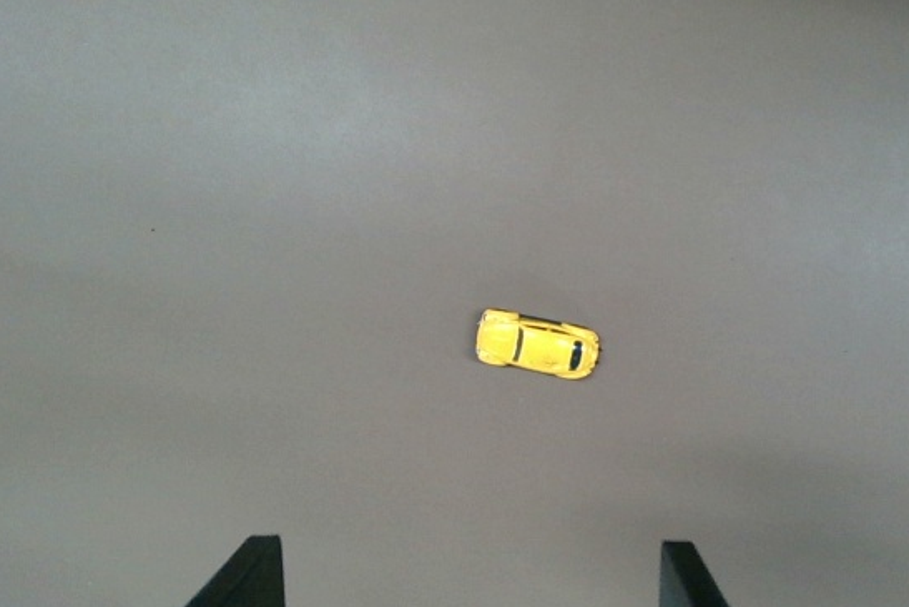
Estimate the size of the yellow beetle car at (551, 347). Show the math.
Real size ~ 10.4 cm
Edge pixels: (477, 333), (598, 356)
Size in pixels = sqrt((598 - 477)**2 + (356 - 333)**2) = 123 px
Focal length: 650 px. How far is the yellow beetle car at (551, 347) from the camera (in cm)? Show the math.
Depth = focal length * real size / size in pixels = 650 * 10.4 / 123 = 55.0 cm
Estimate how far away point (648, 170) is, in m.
0.552
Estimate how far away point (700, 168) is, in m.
0.550
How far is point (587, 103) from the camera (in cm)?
54.9
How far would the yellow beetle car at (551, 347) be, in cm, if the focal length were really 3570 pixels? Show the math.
Depth = focal length * real size / size in pixels = 3570 * 10.4 / 123 = 301.9 cm
